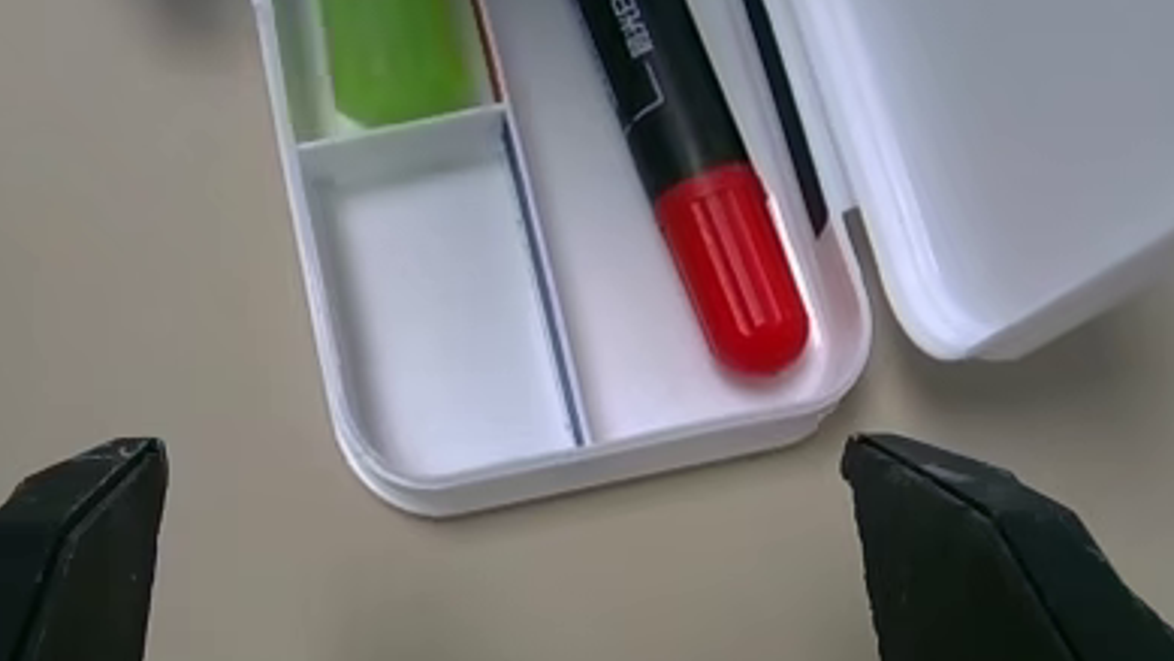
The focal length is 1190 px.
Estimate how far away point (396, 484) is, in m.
0.19
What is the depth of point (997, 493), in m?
0.10
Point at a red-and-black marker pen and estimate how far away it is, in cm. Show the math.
Position in the image: (689, 155)
Endpoints: (604, 74), (699, 36)
Size in the image = √((699 - 604)² + (74 - 36)²) = 102 px
True size ≈ 1.7 cm
Distance from the camera = focal length × true size / size in the image = 1190 × 1.7 / 102 = 19.8 cm
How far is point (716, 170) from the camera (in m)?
0.19
